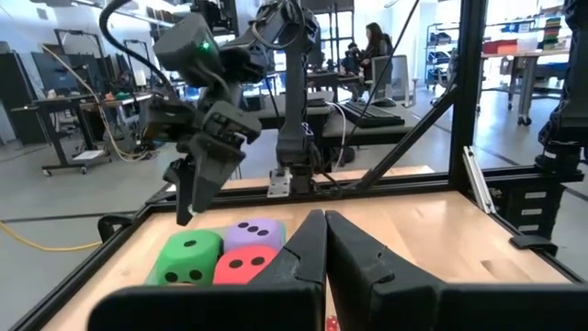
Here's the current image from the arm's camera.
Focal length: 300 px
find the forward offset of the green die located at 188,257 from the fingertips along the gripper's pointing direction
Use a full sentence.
The along-axis distance from the fingertips to the green die located at 188,257 works out to 23.2 centimeters.

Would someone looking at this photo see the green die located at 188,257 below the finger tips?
Yes.

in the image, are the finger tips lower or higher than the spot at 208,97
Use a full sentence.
The finger tips are lower in the image.

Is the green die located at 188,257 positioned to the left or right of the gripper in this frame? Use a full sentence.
From the hand's current position, the green die located at 188,257 is to the left.

